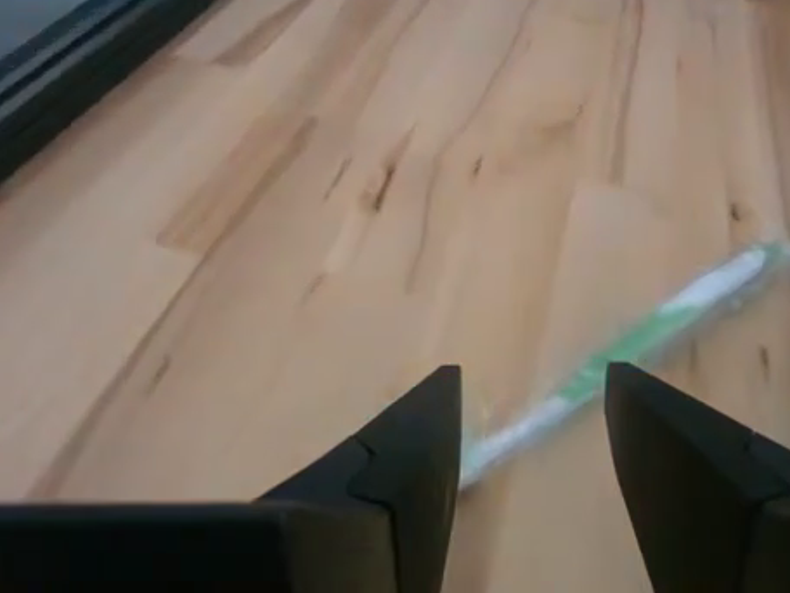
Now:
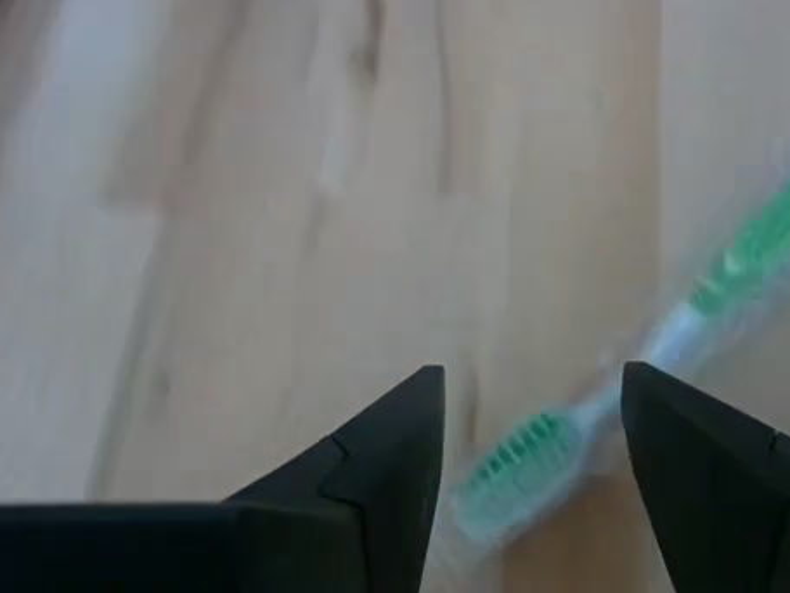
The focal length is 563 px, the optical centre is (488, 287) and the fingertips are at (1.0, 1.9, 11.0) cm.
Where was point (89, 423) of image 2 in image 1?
[91, 384]
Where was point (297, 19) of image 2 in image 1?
[332, 166]
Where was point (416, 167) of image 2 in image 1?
[392, 272]
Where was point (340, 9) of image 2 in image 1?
[366, 169]
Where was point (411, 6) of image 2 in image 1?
[412, 179]
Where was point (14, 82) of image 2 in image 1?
[104, 155]
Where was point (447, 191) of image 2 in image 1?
[410, 291]
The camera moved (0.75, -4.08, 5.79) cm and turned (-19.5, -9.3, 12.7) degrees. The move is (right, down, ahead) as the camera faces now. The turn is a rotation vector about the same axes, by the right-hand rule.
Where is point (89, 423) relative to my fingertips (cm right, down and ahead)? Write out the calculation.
Match in image 1: (91, 384)
Lens distortion: small
With the camera's turn undone = (91, 384) rotated by (19.5, 9.3, -12.7) degrees = (228, 258)
Disparity in y = 258 − 423 = -165 px
Pixels from centre = 258 − 287 = -29 px
Depth = (focal length × move down − pixels from centre × move ahead) ÷ disparity = (563 × (-4.08) − (-29) × 5.79) ÷ (-165) = (-2297.04 − (-167.91)) ÷ (-165) = -2129.13 ÷ (-165) = 12.9 cm
Right of the camera ≈ -9.3 cm
Down from the camera ≈ 3.2 cm
From the fingertips = (right, down, depth) − fingertips = (-9.3, 3.2, 12.9) − (1.0, 1.9, 11.0) = (-10.3, 1.3, 1.9) cm
Between the fingers? no
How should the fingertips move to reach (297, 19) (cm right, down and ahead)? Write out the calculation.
Match in image 1: (332, 166)
Lens distortion: small
With the camera's turn undone = (332, 166) rotated by (19.5, 9.3, -12.7) degrees = (366, -16)
Disparity in x = 366 − 297 = 69 px
Pixels from centre = 366 − 488 = -122 px
Depth = (focal length × move right − pixels from centre × move ahead) ÷ disparity = (563 × 0.75 − (-122) × 5.79) ÷ 69 = (422.25 − (-706.38)) ÷ 69 = 1128.63 ÷ 69 = 16.4 cm
Right of the camera = (x − centre x) × depth ÷ focal length = (297 − 488) × 16.4 ÷ 563 = -5.6 cm
Down from the camera = (y − centre y) × depth ÷ focal length = (19 − 287) × 16.4 ÷ 563 = -7.8 cm
From the fingertips = (right, down, depth) − fingertips = (-5.6, -7.8, 16.4) − (1.0, 1.9, 11.0) = (-6.6, -9.7, 5.4) cm
Between the fingers? no
